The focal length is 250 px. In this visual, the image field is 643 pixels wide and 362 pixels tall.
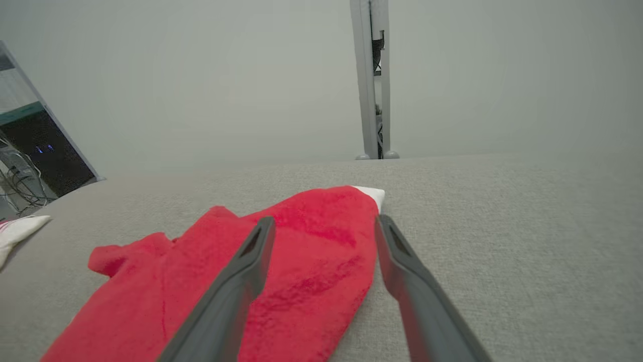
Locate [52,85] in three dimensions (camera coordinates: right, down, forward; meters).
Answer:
(-0.795, -0.339, 0.690)

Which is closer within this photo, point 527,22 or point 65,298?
point 65,298

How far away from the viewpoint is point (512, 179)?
0.262 meters

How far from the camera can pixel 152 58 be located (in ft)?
1.966

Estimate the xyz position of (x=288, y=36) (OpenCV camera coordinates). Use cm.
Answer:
(-7.0, -34.8, 52.5)

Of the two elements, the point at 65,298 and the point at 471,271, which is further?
the point at 65,298

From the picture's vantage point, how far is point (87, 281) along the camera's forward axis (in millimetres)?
233

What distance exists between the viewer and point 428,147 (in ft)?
2.015

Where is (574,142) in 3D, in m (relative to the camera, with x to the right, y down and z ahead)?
(0.558, -0.127, 0.520)

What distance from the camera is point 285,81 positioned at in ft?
1.902

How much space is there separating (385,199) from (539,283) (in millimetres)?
141

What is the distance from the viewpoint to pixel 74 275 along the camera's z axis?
24.5cm

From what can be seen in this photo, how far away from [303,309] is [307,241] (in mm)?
56

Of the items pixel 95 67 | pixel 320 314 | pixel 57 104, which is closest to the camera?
pixel 320 314

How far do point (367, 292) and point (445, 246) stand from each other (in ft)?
0.254

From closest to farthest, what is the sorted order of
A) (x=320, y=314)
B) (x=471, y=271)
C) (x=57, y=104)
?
(x=320, y=314)
(x=471, y=271)
(x=57, y=104)

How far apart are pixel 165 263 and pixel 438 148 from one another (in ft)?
2.021

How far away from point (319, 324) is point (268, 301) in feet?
0.118

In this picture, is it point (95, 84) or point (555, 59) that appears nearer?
point (555, 59)

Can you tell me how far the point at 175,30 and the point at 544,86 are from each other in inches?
31.54

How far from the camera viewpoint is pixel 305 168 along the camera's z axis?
1.215 ft

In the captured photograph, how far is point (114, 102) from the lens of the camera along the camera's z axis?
2.281 feet

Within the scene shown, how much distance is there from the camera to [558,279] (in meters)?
0.160
